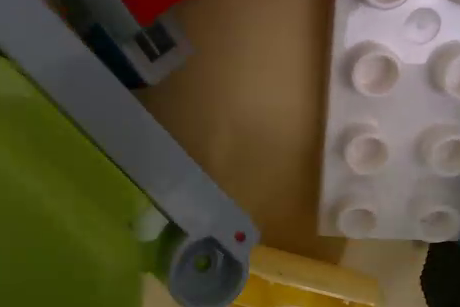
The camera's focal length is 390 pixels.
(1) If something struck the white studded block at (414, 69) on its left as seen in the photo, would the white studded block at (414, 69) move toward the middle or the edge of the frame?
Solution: the edge
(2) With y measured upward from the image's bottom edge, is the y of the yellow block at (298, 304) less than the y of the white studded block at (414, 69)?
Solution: yes
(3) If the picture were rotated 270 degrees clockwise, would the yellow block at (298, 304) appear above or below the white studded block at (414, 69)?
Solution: below
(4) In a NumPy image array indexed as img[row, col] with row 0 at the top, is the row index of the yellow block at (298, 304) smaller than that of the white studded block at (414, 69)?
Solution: no
